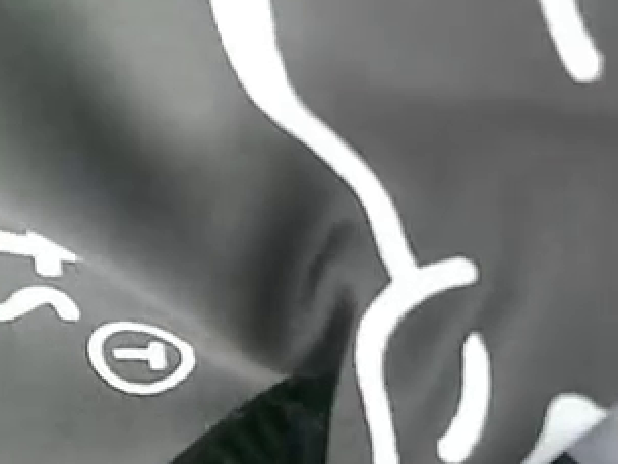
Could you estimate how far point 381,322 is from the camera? The depth is 106 mm.
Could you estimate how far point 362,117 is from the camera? The depth is 97 mm.
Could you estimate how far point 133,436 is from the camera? The depth is 134 mm.
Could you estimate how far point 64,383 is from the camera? The depth is 131 mm.
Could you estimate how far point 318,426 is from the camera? The depth is 119 mm.
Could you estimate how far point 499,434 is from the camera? The depth is 104 mm.
